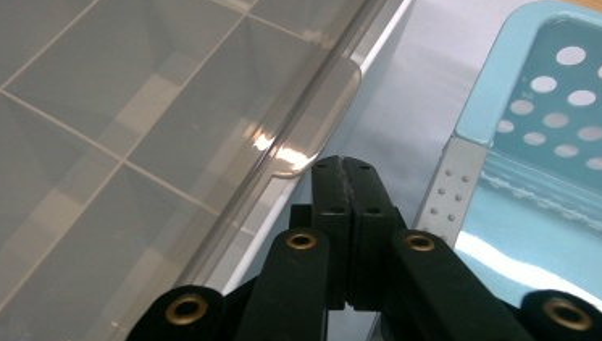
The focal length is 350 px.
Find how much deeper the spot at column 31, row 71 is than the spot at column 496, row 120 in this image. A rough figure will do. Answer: 48 mm.
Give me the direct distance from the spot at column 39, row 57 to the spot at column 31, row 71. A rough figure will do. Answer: 7 mm.
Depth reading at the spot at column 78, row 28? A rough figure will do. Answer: 158 mm.
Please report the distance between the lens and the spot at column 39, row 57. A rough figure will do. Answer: 150 mm.
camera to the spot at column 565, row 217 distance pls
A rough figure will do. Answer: 170 mm.
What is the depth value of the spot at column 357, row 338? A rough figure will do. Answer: 153 mm.
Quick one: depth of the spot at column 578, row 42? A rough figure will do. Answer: 121 mm.
